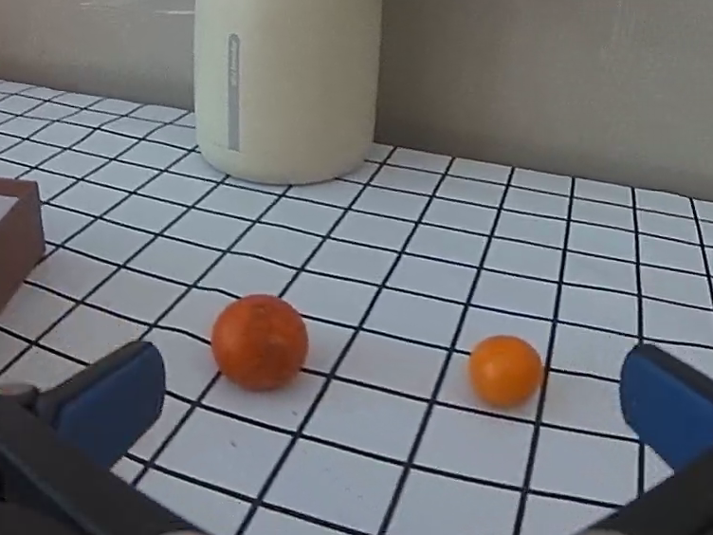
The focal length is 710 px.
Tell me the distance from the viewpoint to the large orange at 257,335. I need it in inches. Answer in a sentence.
The camera sees the large orange at 257,335 at a depth of 11.1 in.
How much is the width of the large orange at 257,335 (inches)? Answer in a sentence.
The large orange at 257,335 has a width of 1.6 in.
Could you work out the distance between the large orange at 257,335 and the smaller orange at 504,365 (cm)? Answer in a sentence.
The vector from the large orange at 257,335 to the smaller orange at 504,365 has a length of 10.3 cm.
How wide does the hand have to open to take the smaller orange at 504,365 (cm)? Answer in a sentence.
The smaller orange at 504,365 is roughly 3.1 cm across.
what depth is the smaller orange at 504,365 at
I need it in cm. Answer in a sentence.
From the viewpoint of this photo, the smaller orange at 504,365 is 28.6 cm away.
